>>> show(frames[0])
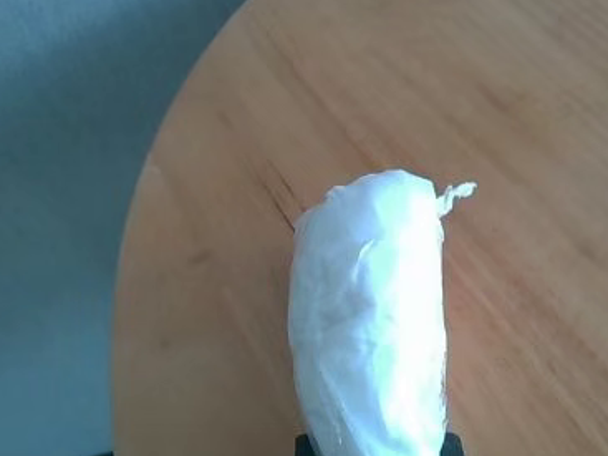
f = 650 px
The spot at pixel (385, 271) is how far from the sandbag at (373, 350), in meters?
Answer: 0.021
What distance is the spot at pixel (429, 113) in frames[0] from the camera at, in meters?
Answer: 0.276
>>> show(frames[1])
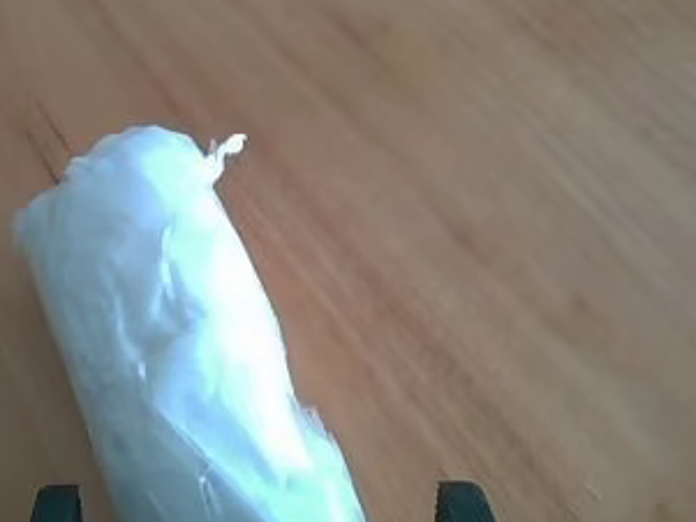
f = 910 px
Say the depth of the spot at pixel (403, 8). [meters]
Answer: 0.291
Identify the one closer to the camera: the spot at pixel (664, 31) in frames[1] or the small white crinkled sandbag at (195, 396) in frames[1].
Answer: small white crinkled sandbag at (195, 396) in frames[1]
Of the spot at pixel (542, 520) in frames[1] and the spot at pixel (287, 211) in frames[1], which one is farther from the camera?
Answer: spot at pixel (287, 211) in frames[1]
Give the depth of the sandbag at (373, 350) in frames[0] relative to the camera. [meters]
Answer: 0.157
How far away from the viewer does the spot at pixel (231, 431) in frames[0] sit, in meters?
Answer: 0.206
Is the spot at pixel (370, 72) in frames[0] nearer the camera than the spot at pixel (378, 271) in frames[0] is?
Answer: no
